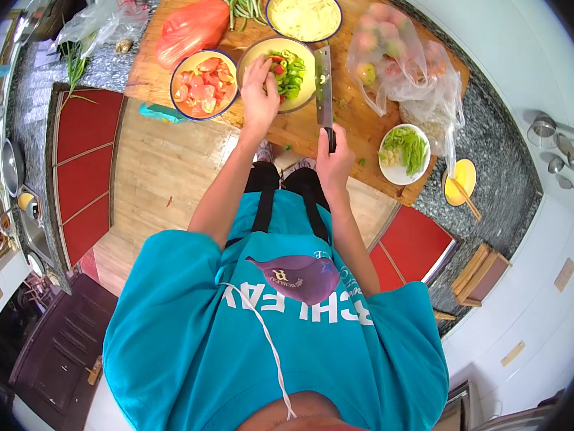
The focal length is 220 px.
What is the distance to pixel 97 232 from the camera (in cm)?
139.7

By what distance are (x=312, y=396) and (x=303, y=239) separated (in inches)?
11.56

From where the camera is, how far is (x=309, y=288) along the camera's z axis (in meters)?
0.299

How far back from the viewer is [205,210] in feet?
1.178

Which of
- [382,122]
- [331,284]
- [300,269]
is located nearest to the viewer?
[331,284]

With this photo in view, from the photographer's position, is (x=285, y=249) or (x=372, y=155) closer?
(x=285, y=249)

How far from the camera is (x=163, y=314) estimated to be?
193 mm

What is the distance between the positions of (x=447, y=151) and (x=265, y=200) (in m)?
0.533

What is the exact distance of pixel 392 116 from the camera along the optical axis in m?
0.516

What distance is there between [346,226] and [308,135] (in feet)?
0.878

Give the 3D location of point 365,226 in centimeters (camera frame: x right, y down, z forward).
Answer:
(56.4, 7.7, 150.8)

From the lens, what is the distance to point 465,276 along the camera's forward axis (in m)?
0.794

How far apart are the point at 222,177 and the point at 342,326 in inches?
12.05

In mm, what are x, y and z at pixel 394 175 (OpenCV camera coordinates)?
(313, -114, 580)

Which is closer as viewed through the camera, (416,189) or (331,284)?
(331,284)

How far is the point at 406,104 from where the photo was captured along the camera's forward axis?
1.506 ft

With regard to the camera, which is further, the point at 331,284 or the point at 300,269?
the point at 300,269

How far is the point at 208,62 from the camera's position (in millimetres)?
391

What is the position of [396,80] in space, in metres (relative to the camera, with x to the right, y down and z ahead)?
(0.281, -0.339, 0.429)

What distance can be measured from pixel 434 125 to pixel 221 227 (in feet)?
2.003

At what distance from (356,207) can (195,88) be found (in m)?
1.275

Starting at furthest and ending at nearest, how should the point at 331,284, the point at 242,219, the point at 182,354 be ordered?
the point at 242,219
the point at 331,284
the point at 182,354

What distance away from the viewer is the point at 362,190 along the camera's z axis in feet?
4.602
